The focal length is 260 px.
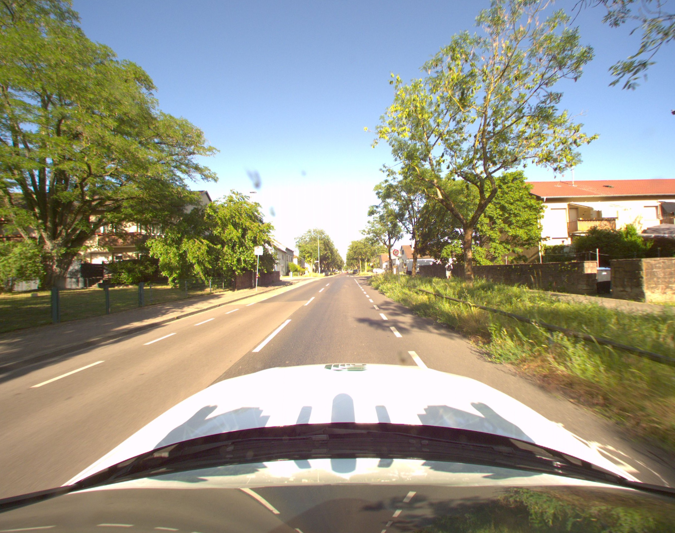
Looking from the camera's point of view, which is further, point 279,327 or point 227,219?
point 227,219

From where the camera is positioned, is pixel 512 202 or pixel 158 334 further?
pixel 512 202

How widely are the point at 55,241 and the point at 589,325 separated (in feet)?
75.4

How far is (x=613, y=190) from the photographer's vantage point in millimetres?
24262

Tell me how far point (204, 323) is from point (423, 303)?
23.4 ft

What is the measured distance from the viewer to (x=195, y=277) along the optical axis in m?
17.1

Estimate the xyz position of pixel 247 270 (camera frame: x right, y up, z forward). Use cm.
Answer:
(-795, -37, 2286)

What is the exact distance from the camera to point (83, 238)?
51.8 ft

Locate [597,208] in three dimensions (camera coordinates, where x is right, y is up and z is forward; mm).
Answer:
(22031, 4839, 21327)

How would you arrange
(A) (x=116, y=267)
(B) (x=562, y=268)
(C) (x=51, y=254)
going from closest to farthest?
(B) (x=562, y=268)
(C) (x=51, y=254)
(A) (x=116, y=267)

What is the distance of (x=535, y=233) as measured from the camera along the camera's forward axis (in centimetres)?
1998

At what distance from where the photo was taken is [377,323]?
281 inches

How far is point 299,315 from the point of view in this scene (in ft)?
27.7

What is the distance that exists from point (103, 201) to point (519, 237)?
1214 inches

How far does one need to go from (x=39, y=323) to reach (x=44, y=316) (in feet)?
3.40

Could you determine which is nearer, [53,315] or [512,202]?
[53,315]

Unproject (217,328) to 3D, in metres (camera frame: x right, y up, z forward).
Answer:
(-3.31, -1.70, 7.18)

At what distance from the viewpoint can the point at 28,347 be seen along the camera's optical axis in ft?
18.9

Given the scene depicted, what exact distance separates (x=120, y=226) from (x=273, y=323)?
18.6 m

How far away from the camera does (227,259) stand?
1804 cm

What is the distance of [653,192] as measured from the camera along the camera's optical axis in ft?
77.8

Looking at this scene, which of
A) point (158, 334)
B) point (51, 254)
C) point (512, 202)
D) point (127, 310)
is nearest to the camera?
point (158, 334)

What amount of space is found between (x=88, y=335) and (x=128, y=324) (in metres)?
1.22
